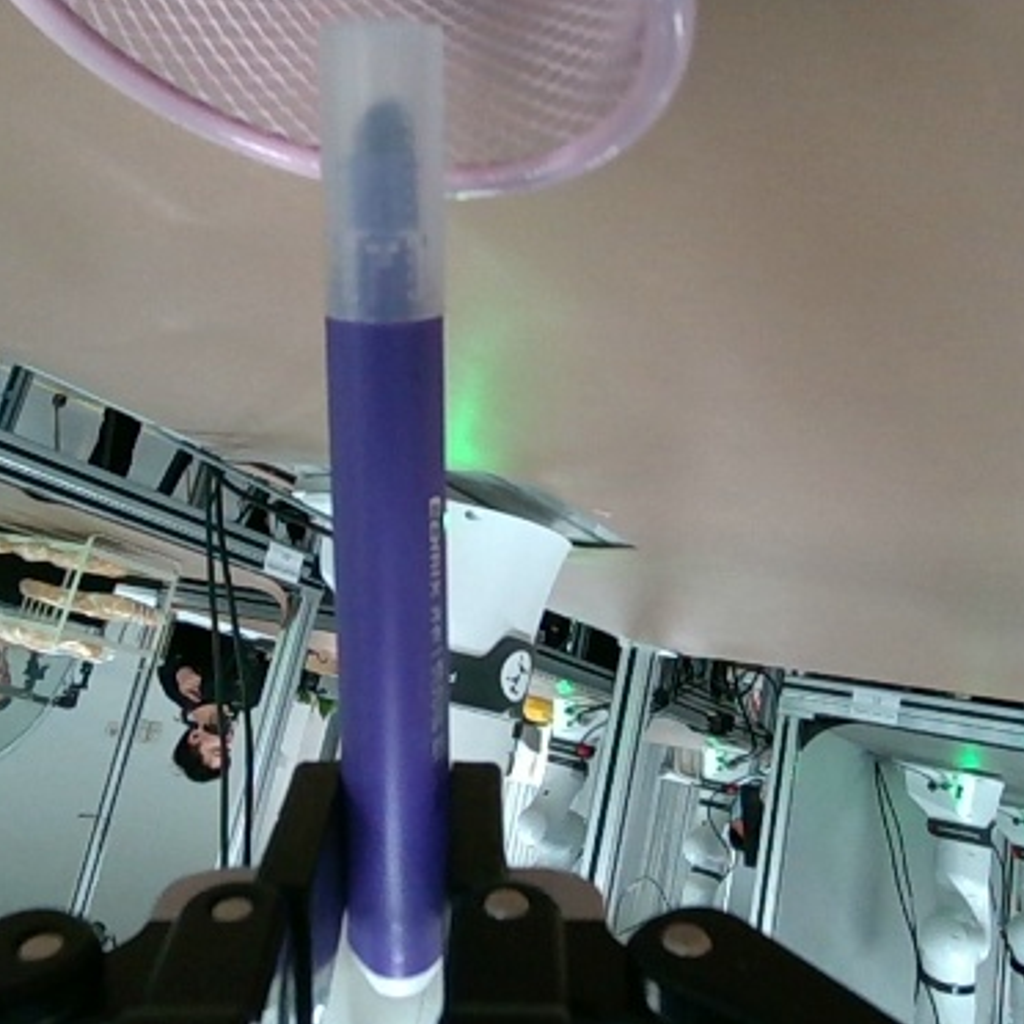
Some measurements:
**Give the depth of the purple pen relative to the camera. Answer in centimetres. A rough figure will do.**
12

**Can you tell whether the purple pen is broader than 3 cm?**
Nope

**I need the length of the purple pen. Answer in centimetres. A rough figure will do.**
13

